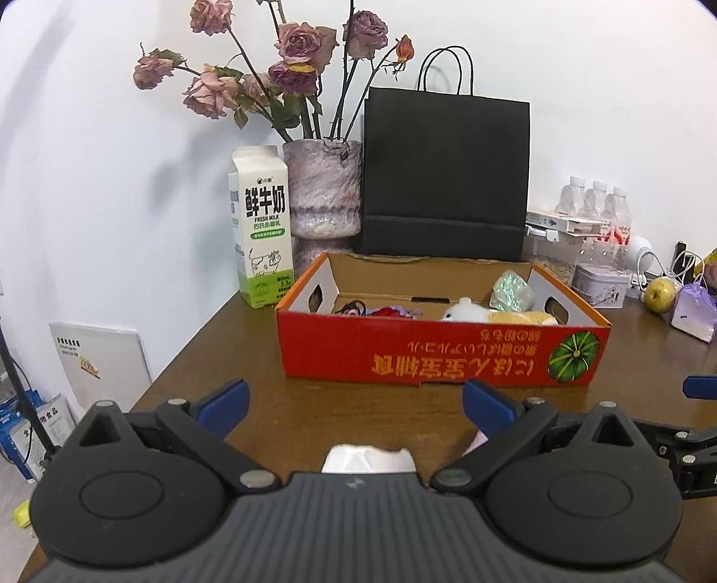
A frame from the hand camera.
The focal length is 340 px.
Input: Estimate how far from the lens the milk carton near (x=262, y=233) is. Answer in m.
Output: 0.447 meters
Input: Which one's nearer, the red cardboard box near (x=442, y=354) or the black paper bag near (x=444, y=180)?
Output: the red cardboard box
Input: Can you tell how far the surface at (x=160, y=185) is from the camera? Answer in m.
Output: 0.580 meters
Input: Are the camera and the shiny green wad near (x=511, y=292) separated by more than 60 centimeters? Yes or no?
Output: no
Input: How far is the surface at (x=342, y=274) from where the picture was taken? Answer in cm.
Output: 50.6 centimeters
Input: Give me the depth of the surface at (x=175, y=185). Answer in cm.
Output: 58.1 centimeters
